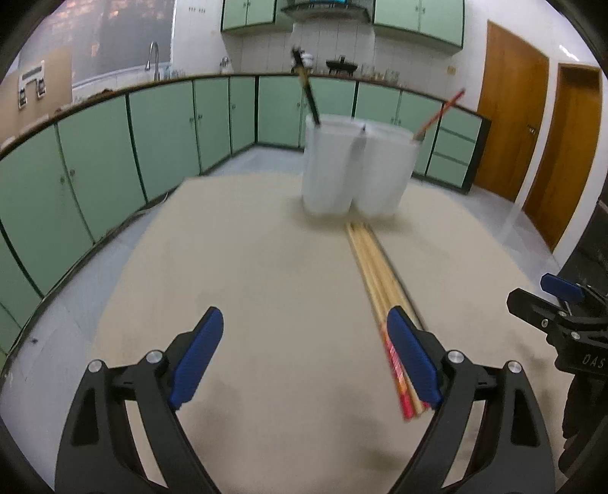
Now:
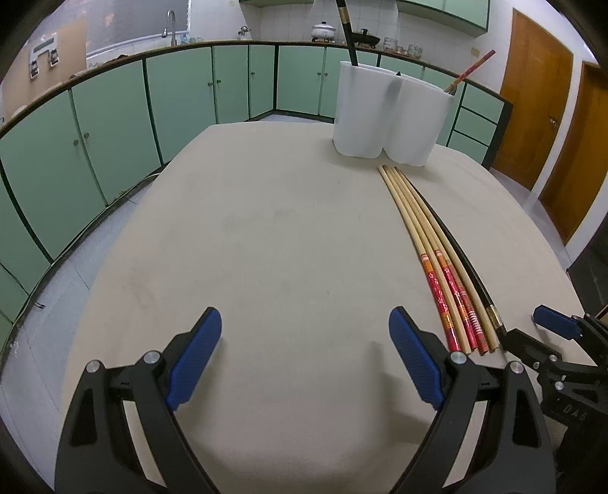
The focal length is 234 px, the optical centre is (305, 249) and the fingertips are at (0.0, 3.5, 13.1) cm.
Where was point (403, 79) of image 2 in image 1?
[368, 136]
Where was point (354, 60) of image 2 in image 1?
[317, 121]
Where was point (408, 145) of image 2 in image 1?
[377, 197]
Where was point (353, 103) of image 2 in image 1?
[319, 165]
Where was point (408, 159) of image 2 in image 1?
[378, 210]
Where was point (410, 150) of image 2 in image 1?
[379, 201]
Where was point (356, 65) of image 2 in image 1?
[318, 128]
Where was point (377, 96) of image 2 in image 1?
[342, 156]
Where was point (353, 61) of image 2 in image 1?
[316, 122]
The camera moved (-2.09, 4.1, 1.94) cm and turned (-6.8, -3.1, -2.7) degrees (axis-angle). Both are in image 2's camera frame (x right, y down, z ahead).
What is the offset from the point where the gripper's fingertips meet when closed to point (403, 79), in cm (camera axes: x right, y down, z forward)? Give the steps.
Match in image 1: (368, 136)
Lens distortion: too large to triangulate
Estimated depth ≈ 19.4 cm
Right of the camera ≈ 11.1 cm
Down from the camera ≈ -19.2 cm
Offset = (right, down, depth) - fingertips = (11.1, -19.2, 19.4) - (0.0, 3.5, 13.1) = (11.1, -22.7, 6.3) cm
Would closing now pinch that exact spot? no
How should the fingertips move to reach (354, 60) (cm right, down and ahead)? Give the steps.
Match in image 1: (317, 121)
Lens distortion: too large to triangulate
Estimated depth ≈ 18.6 cm
Right of the camera ≈ 5.3 cm
Down from the camera ≈ -20.3 cm
Offset = (right, down, depth) - fingertips = (5.3, -20.3, 18.6) - (0.0, 3.5, 13.1) = (5.3, -23.8, 5.5) cm
Would closing now pinch that exact spot? no
